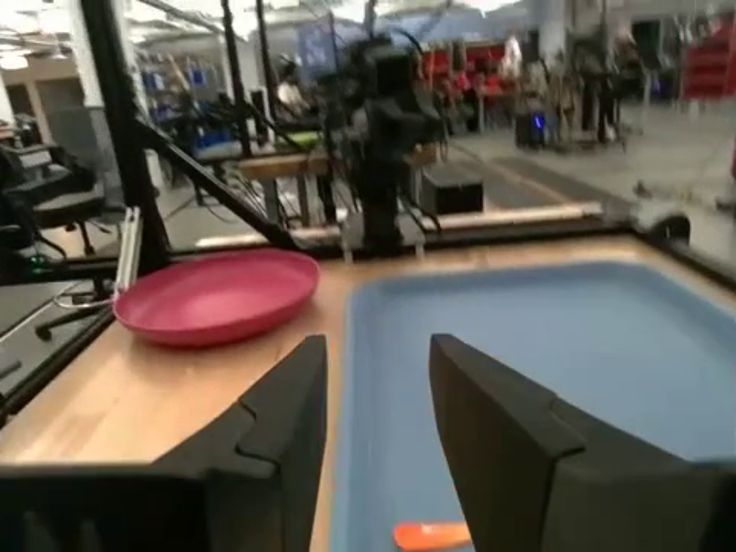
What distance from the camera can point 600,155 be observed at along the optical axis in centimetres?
478.9

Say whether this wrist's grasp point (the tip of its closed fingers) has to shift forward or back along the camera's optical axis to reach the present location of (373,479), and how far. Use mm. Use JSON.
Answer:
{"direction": "forward", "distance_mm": 214}

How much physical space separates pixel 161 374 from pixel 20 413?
0.120 meters

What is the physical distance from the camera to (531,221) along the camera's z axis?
2.594ft

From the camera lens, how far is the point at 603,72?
5005 millimetres

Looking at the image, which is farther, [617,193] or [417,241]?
[617,193]

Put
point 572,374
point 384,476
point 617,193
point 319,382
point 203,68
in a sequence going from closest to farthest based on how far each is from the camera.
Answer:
1. point 319,382
2. point 384,476
3. point 572,374
4. point 617,193
5. point 203,68

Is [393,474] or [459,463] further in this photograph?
[393,474]

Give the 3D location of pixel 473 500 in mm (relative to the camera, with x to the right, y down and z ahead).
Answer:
(18, 38, 85)

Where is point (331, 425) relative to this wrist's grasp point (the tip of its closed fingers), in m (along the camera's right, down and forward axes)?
(-0.032, 0.096, 0.272)

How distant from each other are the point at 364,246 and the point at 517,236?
224 mm

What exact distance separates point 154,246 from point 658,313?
65.6 centimetres

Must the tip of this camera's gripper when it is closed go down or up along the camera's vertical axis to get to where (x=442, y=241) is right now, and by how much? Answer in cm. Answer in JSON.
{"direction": "up", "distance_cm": 6.9}

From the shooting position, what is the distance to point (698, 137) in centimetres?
508.2

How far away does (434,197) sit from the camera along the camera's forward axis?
7.733ft

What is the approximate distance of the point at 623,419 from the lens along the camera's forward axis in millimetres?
365

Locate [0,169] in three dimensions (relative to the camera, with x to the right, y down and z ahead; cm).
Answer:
(-56.9, -16.5, 73.5)

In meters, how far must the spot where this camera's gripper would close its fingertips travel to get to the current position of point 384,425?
0.281

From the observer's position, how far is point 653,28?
490.5 cm

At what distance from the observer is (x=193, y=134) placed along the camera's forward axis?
104.99 inches

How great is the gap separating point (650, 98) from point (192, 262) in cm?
563.4

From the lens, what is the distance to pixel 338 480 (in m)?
0.296

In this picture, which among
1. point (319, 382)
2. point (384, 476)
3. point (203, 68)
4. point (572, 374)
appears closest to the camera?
point (319, 382)

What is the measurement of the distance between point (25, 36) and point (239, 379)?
525.0 cm

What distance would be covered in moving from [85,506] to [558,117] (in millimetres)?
5694

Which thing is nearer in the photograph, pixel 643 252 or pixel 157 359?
pixel 157 359

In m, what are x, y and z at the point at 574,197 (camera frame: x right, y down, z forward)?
(1.469, -0.565, 3.640)
